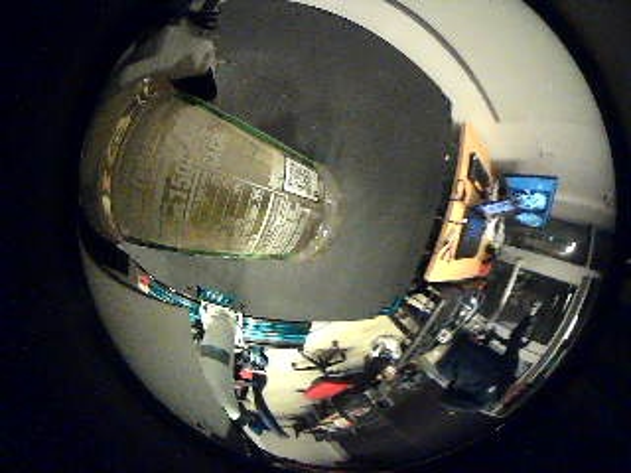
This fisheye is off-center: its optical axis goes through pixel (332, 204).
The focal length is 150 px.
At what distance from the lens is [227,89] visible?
0.717ft

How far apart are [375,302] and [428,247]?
627mm

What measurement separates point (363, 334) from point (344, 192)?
1.94 meters

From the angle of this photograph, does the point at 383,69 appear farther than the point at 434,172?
No

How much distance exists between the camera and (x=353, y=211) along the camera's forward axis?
336 mm

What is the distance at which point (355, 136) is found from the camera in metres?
0.33

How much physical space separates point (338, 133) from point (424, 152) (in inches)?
10.90

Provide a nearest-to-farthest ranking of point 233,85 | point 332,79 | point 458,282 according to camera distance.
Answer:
point 233,85 < point 332,79 < point 458,282

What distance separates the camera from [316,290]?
0.31m

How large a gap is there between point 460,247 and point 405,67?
2.501 feet

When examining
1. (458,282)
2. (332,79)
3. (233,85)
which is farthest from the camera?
(458,282)

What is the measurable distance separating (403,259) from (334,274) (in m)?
0.21

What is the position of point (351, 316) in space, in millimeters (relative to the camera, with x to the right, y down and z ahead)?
(19, 331, 346)

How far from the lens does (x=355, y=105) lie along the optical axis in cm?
32.5

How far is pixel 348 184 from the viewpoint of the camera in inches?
12.89

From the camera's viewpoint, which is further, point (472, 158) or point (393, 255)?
point (472, 158)

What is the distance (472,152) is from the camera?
1.778 ft

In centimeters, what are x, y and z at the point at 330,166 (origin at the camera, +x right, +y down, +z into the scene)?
(-3.1, -6.4, 31.1)

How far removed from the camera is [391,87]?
0.36 metres

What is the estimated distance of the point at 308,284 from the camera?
0.992 feet

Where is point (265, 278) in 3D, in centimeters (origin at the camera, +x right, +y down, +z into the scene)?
(-16.8, 17.2, 26.7)

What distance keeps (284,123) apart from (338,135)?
0.12 m

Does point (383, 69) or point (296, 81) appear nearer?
point (296, 81)
